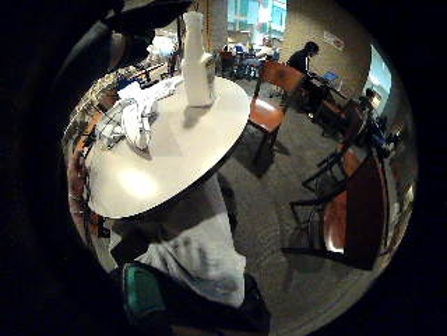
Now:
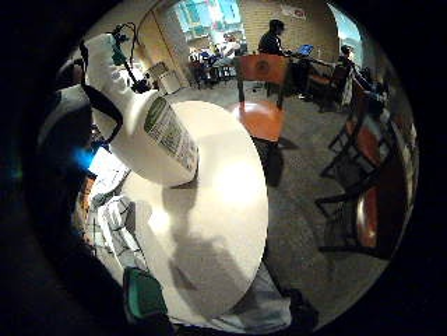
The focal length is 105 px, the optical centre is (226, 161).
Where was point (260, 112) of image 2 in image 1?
[267, 109]
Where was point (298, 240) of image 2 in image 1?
[264, 230]
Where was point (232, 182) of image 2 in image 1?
[230, 111]
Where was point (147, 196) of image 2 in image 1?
[172, 109]
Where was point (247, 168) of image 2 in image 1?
[241, 109]
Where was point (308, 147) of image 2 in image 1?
[299, 158]
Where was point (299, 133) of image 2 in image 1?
[296, 144]
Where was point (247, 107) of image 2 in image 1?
[258, 102]
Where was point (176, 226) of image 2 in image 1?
[189, 121]
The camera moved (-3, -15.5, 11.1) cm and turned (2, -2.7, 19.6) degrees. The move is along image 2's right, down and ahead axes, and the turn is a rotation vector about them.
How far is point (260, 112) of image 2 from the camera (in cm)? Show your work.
Match in image 1: (267, 109)
Lens distortion: too large to triangulate
Depth by eye ≈ 70.1 cm
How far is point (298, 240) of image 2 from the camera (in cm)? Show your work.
Match in image 1: (264, 230)
Lens distortion: too large to triangulate
Depth by eye ≈ 58.6 cm
